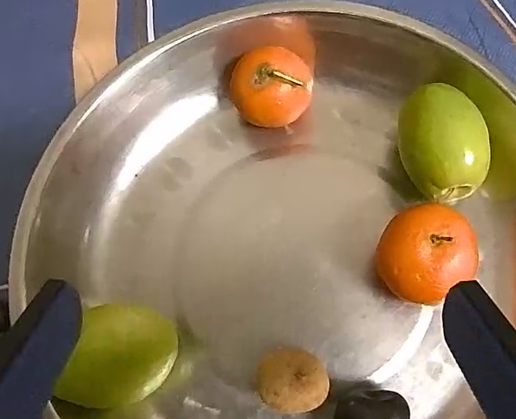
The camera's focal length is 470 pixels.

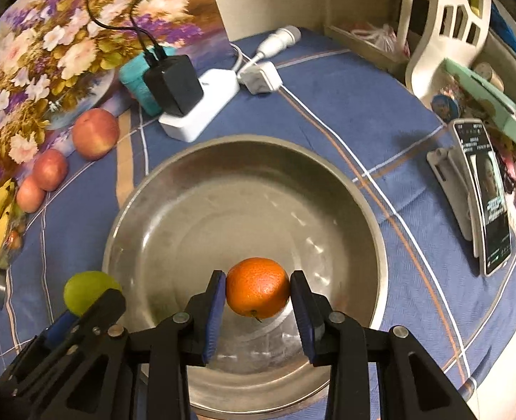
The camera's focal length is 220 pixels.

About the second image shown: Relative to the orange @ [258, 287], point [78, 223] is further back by 5 inches.
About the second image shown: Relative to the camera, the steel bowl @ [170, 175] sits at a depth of 8 inches.
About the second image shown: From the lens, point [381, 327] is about 6 inches away.
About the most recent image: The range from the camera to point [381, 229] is 7 inches.
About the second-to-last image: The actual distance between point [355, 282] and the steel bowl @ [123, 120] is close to 5 inches.
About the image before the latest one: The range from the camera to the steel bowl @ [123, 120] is 8 inches.
